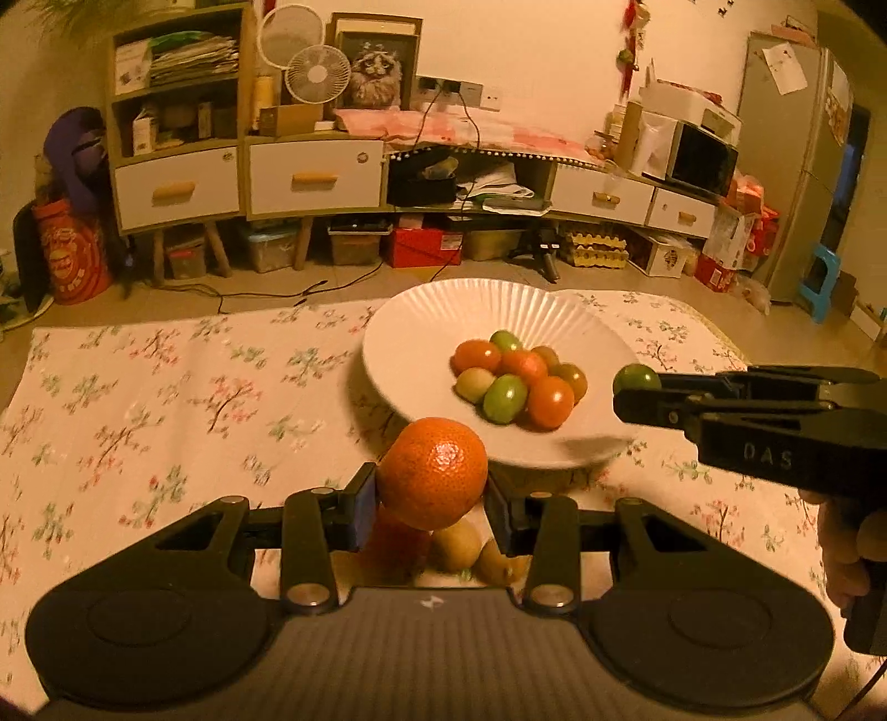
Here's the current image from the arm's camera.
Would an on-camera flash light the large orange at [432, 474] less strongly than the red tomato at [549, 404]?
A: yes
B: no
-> B
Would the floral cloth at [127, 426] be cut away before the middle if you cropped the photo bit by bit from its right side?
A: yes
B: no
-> B
